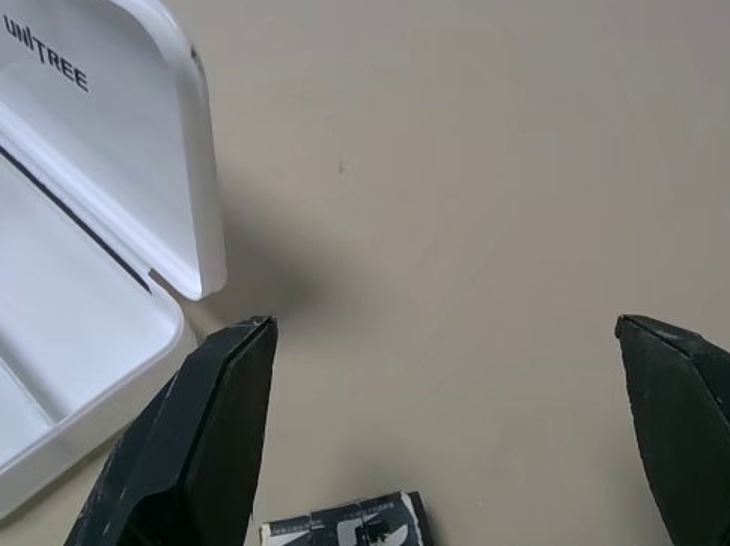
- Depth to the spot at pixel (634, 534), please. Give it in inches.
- The camera is 5.9 inches from the spot at pixel (634, 534).
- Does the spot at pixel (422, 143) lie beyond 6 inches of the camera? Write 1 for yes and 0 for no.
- 1
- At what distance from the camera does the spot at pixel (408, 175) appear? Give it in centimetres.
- Approximately 24.7 centimetres.
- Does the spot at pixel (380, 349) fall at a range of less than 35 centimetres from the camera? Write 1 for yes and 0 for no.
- 1
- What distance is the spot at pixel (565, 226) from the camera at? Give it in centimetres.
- The depth is 22.5 centimetres.
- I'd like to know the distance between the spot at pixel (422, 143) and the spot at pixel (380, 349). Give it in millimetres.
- It comes to 107 millimetres.
